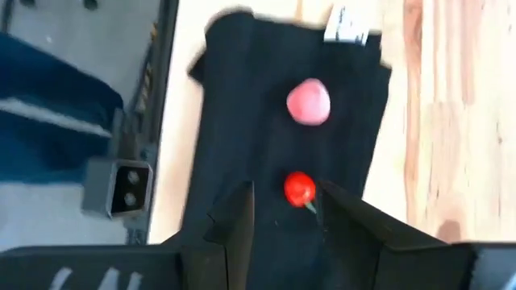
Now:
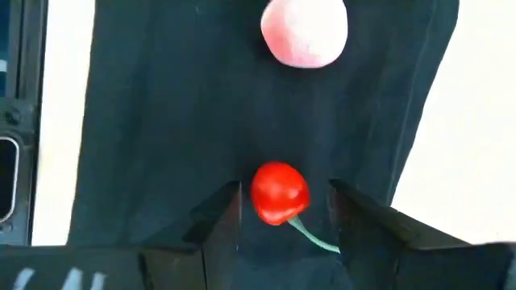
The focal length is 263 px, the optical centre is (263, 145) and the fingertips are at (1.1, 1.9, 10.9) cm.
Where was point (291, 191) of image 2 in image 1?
[306, 188]
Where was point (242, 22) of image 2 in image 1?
[276, 103]
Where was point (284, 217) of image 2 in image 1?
[303, 202]
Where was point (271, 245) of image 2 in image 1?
[296, 219]
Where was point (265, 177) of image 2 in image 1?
[292, 179]
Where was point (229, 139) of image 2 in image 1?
[271, 161]
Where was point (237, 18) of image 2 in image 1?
[274, 101]
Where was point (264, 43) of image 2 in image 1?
[289, 112]
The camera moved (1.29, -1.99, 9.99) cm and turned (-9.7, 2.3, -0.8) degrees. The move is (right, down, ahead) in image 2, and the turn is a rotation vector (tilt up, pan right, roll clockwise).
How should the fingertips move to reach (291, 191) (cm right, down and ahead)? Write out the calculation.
Match in image 1: (306, 188)
Lens distortion: small
Without the rotation = (306, 188) rotated by (9.7, -2.3, 0.8) degrees = (294, 143)
Disparity in y = 143 - 191 = -48 px
Pixels from centre = 143 - 145 = -2 px
Depth = (focal length · move down - pixels from centre · move ahead) / disparity = (263 · (-1.99) - (-2) · 9.99) / (-48) = (-523.37 - (-19.98)) / (-48) = -503.39 / (-48) = 10.5 cm
Right of the camera = (x - centre x) · depth / focal length = (291 - 263) · 10.5 / 263 = 1.1 cm
Down from the camera = (y - centre y) · depth / focal length = (191 - 145) · 10.5 / 263 = 1.8 cm
Offset = (right, down, depth) - fingertips = (1.1, 1.8, 10.5) - (1.1, 1.9, 10.9) = (0.0, -0.1, -0.4) cm
Between the fingers? yes
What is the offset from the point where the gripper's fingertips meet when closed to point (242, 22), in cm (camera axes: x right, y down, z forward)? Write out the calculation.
Match in image 1: (276, 103)
Lens distortion: small
Without the rotation = (276, 103) rotated by (9.7, -2.3, 0.8) degrees = (267, 56)
Disparity in y = 56 - 22 = 34 px
Pixels from centre = 56 - 145 = -89 px
Depth = (focal length · move down - pixels from centre · move ahead) / disparity = (263 · (-1.99) - (-89) · 9.99) / 34 = (-523.37 - (-889.11)) / 34 = 365.74 / 34 = 10.8 cm
Right of the camera = (x - centre x) · depth / focal length = (242 - 263) · 10.8 / 263 = -0.9 cm
Down from the camera = (y - centre y) · depth / focal length = (22 - 145) · 10.8 / 263 = -5.1 cm
Offset = (right, down, depth) - fingertips = (-0.9, -5.1, 10.8) - (1.1, 1.9, 10.9) = (-2.0, -7.0, -0.1) cm
Between the fingers? no
